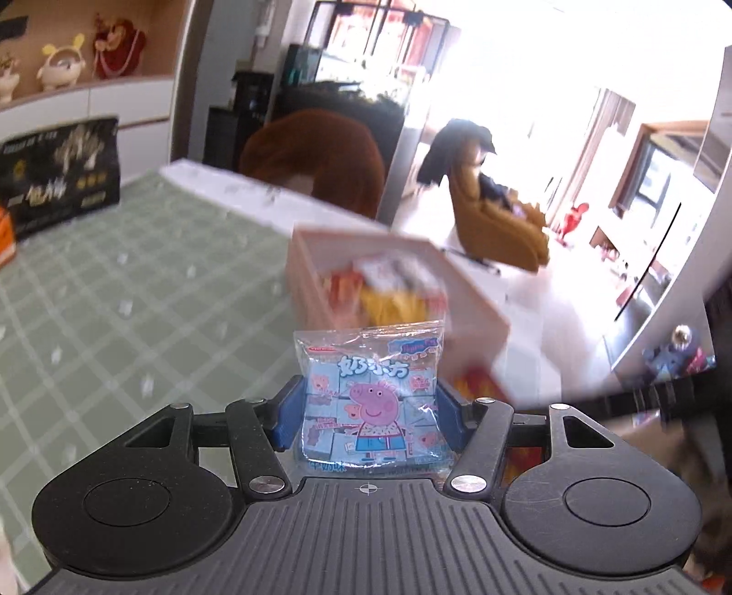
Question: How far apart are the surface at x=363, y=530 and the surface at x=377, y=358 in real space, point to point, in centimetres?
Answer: 10 centimetres.

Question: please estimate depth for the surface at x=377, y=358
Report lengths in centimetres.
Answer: 14 centimetres.

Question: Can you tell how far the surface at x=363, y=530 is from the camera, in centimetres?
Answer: 5 centimetres.

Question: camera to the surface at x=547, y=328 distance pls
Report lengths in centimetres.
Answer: 209 centimetres.

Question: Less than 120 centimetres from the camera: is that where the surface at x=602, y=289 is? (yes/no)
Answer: No.

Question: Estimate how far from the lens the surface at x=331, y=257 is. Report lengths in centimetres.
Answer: 43 centimetres.

